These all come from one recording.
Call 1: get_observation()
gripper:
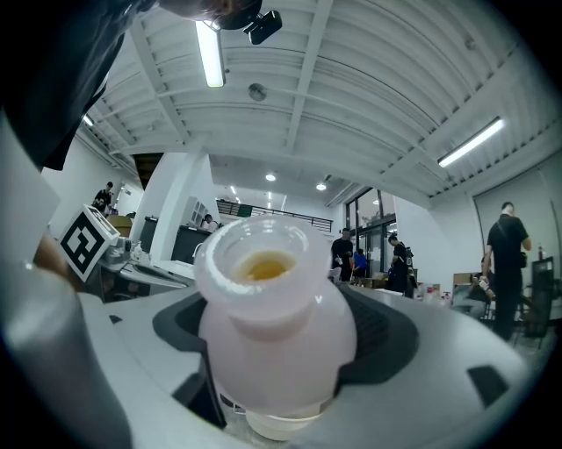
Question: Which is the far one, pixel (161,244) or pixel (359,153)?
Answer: I'd go with pixel (359,153).

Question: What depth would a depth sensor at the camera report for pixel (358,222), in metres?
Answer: It's roughly 5.79m from the lens.

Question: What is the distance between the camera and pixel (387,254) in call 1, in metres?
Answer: Around 3.77m.

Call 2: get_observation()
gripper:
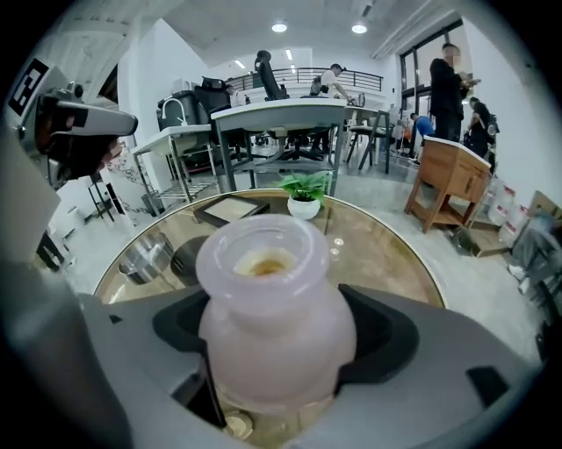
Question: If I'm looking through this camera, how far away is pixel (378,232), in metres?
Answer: Estimated at 0.23m.

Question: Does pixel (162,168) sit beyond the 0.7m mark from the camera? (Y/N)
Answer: Y.

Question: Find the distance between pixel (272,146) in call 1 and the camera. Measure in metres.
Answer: 1.96m or so.

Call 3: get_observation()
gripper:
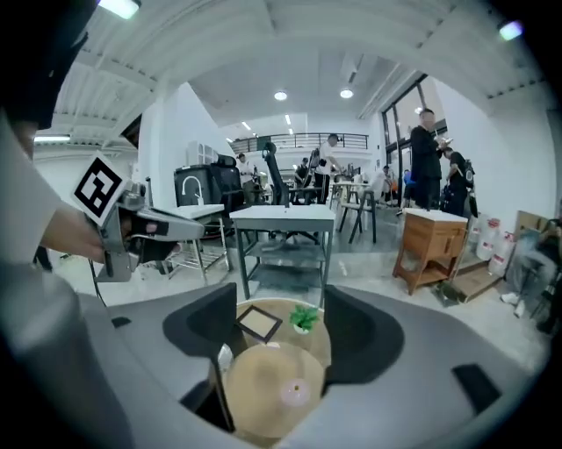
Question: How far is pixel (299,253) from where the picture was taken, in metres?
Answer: It's roughly 1.06m from the lens.

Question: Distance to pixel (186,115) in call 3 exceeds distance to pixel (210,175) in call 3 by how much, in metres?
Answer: by 0.52m

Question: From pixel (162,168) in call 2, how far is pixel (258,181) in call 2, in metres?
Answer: ~1.30m

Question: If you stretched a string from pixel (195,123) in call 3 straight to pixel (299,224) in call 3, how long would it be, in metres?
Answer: Straight line: 3.76m.

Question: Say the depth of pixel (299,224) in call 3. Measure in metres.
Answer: I'd estimate 0.81m.

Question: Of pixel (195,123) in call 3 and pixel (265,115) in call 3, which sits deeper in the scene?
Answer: The more distant is pixel (265,115) in call 3.

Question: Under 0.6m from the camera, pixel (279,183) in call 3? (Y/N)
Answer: N.

